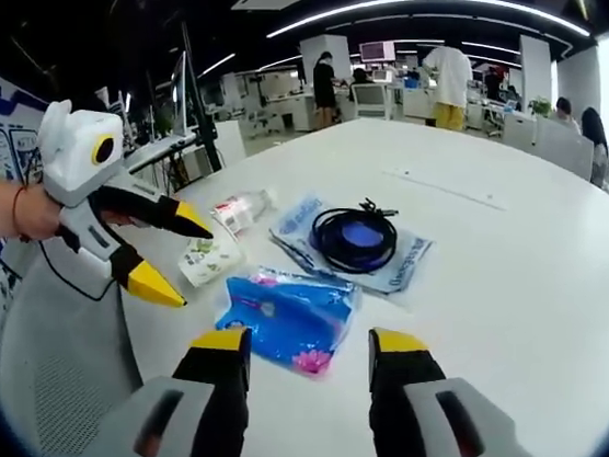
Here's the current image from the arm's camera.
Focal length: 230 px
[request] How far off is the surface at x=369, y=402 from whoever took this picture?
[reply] 148 mm.
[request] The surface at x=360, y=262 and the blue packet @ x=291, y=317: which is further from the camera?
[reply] The surface at x=360, y=262.
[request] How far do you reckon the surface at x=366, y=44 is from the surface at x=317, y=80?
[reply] 1018 mm.
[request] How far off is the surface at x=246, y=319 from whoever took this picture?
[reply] 230 mm.
